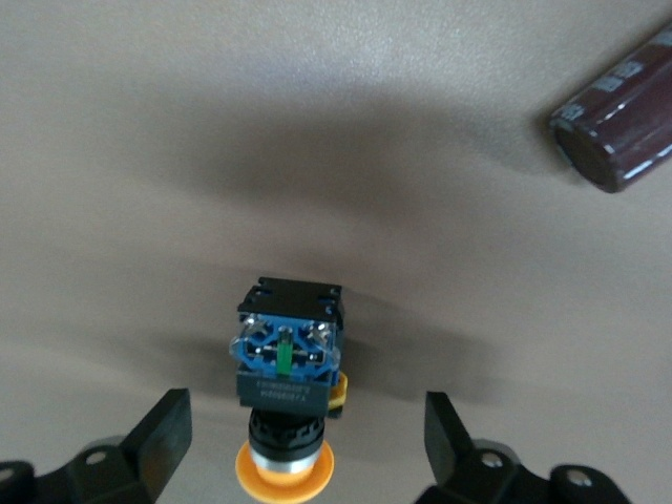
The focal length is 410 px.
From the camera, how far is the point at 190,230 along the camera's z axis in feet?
0.49

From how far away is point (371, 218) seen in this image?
0.471 ft

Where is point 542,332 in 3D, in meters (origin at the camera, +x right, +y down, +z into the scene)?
(0.078, 0.030, 0.154)

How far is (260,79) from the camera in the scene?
0.427ft

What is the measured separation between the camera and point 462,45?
0.12 m

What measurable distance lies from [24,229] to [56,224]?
0.01 m

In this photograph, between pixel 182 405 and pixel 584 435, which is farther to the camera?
pixel 584 435

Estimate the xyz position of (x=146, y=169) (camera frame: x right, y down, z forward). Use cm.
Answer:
(-6.8, -3.0, 14.3)

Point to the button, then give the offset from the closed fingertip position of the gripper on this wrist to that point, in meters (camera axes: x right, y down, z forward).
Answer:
(286, 362), offset (-0.007, -0.024, -0.029)

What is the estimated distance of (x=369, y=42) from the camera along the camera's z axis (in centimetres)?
12.4

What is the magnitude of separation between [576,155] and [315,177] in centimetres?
8.2

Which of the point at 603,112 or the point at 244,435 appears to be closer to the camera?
the point at 603,112

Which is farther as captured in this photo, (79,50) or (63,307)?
(63,307)

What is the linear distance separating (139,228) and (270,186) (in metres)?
0.05

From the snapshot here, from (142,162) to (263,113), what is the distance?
0.154 ft

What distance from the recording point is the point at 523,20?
11.9cm

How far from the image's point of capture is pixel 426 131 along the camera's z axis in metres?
0.13

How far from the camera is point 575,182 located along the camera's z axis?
13.4cm
